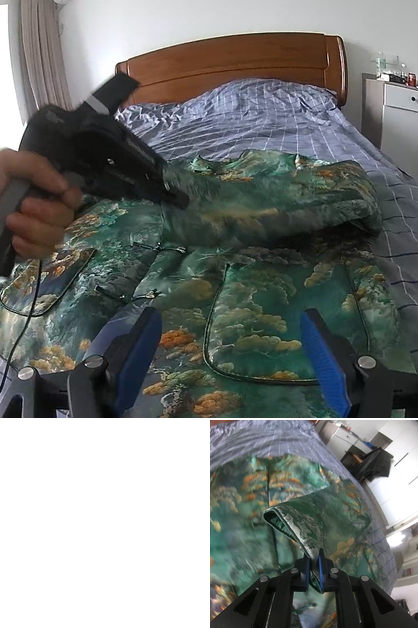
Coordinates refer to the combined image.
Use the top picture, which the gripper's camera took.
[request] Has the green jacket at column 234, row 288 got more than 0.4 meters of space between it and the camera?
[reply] no
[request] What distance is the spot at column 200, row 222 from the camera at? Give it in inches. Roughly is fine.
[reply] 11 inches
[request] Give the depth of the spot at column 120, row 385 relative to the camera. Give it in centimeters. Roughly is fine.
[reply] 6 centimeters
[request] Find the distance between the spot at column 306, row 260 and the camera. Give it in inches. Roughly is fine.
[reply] 10 inches
